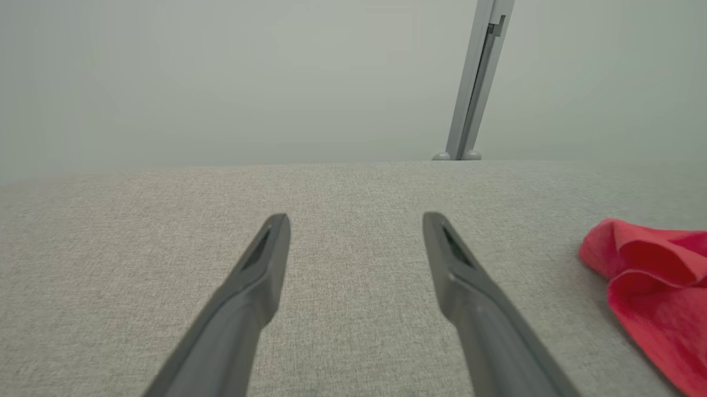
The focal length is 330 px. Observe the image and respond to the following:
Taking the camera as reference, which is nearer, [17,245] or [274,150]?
[17,245]

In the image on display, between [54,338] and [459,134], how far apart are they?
674mm

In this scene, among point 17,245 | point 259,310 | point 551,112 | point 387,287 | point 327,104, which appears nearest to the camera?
point 259,310

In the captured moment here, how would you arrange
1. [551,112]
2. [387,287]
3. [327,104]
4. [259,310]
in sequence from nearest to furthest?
[259,310] < [387,287] < [327,104] < [551,112]

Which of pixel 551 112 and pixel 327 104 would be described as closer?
pixel 327 104

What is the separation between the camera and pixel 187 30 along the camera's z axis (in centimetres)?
53.5

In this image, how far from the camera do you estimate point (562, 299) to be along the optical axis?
0.210 metres

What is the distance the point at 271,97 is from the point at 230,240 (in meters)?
0.415

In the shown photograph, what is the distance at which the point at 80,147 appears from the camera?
0.624 metres

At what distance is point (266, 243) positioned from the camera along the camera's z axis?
8.8cm

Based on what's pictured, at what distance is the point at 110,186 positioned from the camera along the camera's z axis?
33.2 cm

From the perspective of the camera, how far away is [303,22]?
54.4cm

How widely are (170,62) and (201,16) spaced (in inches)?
3.70

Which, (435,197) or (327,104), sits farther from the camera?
(327,104)

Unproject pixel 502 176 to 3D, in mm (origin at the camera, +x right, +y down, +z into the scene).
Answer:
(166, -25, 368)

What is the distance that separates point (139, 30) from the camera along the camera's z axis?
52.7 cm

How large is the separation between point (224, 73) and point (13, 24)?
0.319 meters

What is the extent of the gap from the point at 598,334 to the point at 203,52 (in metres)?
0.626

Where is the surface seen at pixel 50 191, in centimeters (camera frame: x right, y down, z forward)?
(-29.6, -0.7, 32.7)

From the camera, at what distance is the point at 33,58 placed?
0.532m

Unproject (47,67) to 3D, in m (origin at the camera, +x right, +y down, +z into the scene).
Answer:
(-0.502, -0.216, 0.542)

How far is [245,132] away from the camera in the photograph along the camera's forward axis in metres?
0.640

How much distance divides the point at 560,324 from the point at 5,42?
0.815 m
